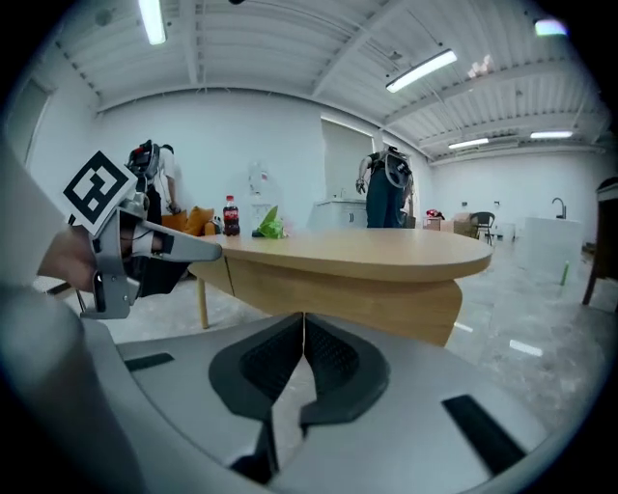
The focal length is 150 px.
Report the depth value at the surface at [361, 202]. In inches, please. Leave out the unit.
82

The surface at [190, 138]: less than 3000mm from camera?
Yes

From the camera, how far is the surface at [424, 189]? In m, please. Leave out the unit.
3.74

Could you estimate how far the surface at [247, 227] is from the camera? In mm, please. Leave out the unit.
1943

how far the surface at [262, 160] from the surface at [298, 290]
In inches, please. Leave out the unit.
78

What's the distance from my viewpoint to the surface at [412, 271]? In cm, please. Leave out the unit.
10

